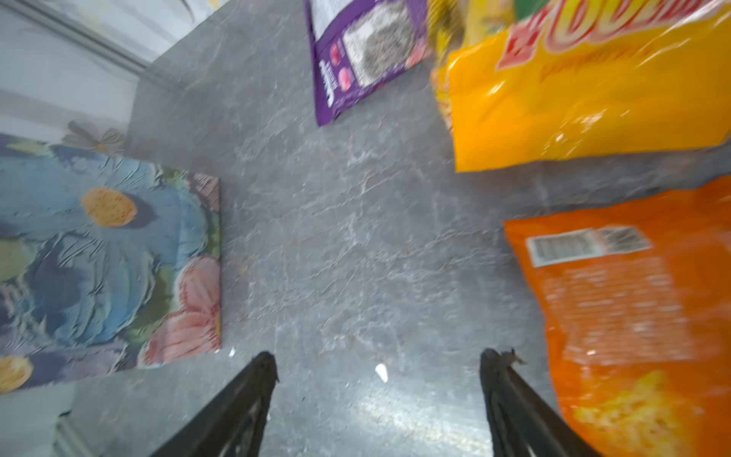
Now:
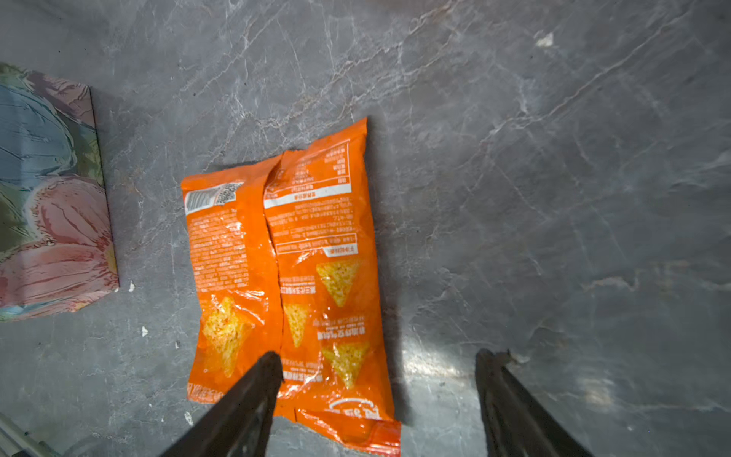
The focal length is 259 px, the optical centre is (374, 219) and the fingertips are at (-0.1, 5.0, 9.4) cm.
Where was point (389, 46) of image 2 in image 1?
[487, 229]
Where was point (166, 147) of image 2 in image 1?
[281, 246]
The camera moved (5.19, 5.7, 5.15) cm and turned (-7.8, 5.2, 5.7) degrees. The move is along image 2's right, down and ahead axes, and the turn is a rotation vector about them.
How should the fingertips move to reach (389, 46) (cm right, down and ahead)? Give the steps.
In image 1: (487, 229)
Lens distortion: small, but non-square pixels can throw off triangulation
Depth: about 13.0 cm
Right of the camera: about 0.7 cm
Down from the camera: about -8.2 cm
Offset = (right, down, depth) - fingertips = (0.7, -8.2, 13.0) - (-0.1, 5.0, 9.4) = (0.8, -13.2, 3.6) cm
Is that point where the fingertips would close? no
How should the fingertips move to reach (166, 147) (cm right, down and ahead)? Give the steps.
In image 1: (281, 246)
Lens distortion: small
Without the rotation = (281, 246) rotated by (7.8, -5.2, -5.7) degrees = (256, 222)
Parallax in x = 256 - 166 = 90 px
Pixels from centre = 256 - 374 = -118 px
Depth = (focal length * move right - pixels from centre * move ahead) / parallax = (259 * 5.19 - (-118) * 5.15) / 90 = (1344.21 - (-607.7)) / 90 = 1951.91 / 90 = 21.7 cm
Right of the camera: about -17.6 cm
Down from the camera: about -5.7 cm
Offset = (right, down, depth) - fingertips = (-17.6, -5.7, 21.7) - (-0.1, 5.0, 9.4) = (-17.5, -10.7, 12.3) cm
Is that point where the fingertips would close? no
